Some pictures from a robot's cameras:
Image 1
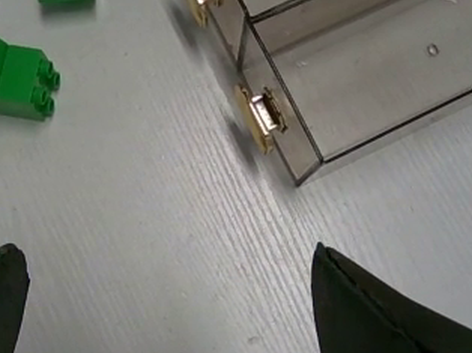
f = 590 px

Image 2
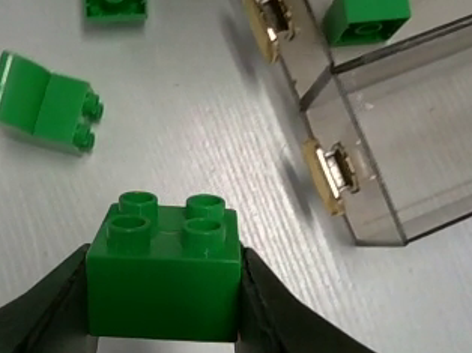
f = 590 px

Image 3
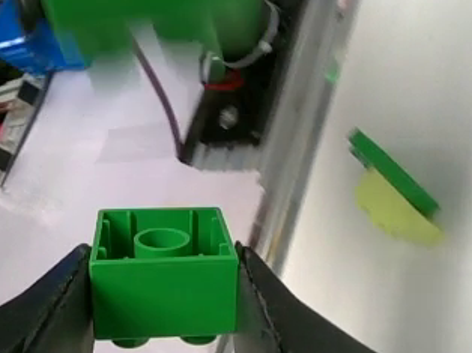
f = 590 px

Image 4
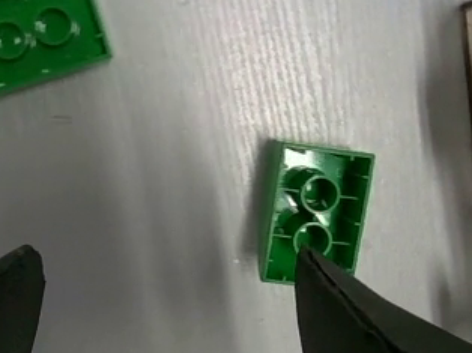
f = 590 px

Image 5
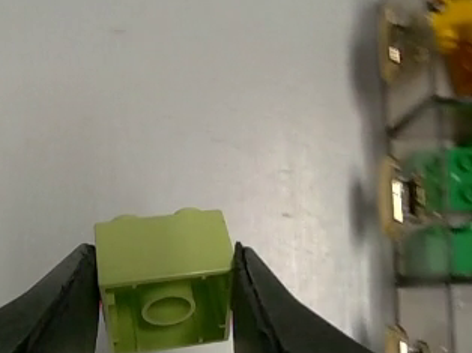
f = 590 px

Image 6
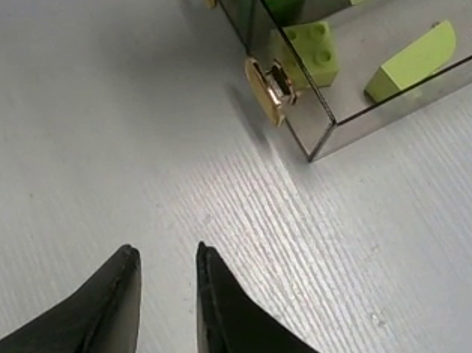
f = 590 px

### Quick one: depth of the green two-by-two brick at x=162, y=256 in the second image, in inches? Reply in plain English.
Its depth is about 4.7 inches.

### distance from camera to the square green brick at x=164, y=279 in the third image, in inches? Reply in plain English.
5.0 inches, roughly.

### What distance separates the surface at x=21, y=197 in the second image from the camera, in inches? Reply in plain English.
It's 11.6 inches away.

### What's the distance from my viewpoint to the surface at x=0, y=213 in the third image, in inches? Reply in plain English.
Depth: 30.9 inches.

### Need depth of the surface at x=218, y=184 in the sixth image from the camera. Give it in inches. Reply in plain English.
It's 13.2 inches away.

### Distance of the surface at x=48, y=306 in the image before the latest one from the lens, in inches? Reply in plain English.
The surface at x=48, y=306 in the image before the latest one sits about 3.8 inches away.

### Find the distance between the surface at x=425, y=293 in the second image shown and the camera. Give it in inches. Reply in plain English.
Looks like 12.2 inches.

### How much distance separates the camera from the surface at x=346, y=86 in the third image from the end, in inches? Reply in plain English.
8.6 inches, roughly.

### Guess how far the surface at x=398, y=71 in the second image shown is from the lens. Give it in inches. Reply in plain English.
Around 12.3 inches.

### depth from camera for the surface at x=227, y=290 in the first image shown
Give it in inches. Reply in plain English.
About 12.7 inches from the camera.

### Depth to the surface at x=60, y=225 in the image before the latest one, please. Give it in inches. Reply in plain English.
Depth: 12.1 inches.

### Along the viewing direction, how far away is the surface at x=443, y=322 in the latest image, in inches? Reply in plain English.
12.6 inches.

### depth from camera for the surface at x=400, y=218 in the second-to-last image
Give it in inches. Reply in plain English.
10.9 inches.

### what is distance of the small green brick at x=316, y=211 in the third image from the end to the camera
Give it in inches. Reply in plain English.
It's 7.9 inches away.

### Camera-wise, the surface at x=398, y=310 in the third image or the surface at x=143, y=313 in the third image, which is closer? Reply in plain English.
The closer one is the surface at x=143, y=313 in the third image.

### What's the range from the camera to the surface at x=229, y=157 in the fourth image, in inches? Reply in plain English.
That's 8.5 inches.

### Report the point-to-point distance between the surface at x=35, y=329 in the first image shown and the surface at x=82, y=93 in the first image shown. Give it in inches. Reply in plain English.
That's roughly 5.4 inches.

